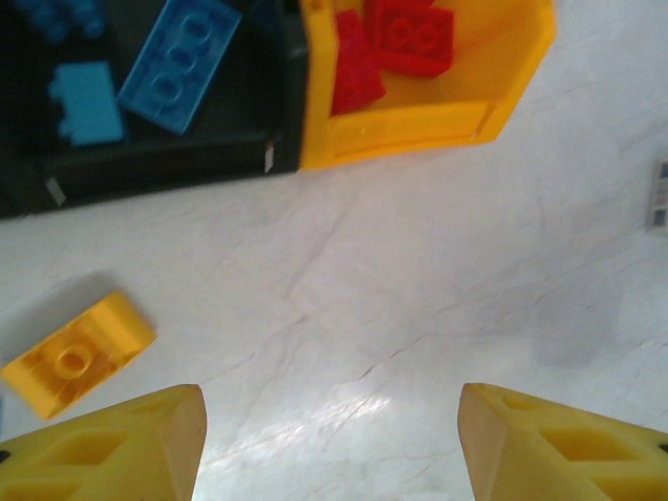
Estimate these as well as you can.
Suppose I rotate this shot 90° clockwise to make it portrait. Will the chunky red plastic brick at <409, 33> sit higher or lower in the frame than the blue lego at <170, 77>?
Lower.
Which of the two gets the larger horizontal pixel coordinate, the blue lego at <170, 77> or the chunky red plastic brick at <409, 33>?
The chunky red plastic brick.
